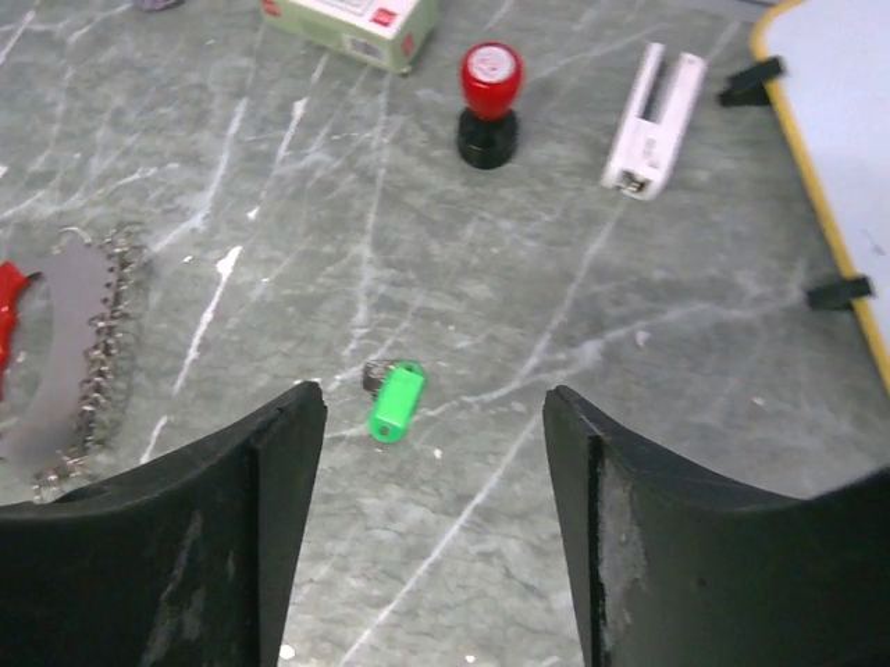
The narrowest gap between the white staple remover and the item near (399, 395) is 0.162 m.
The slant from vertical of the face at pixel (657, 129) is 88 deg.
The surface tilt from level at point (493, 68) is 1 deg.
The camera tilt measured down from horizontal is 75 deg.
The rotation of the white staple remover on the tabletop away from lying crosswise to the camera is 68 deg.
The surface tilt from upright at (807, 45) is 59 deg.
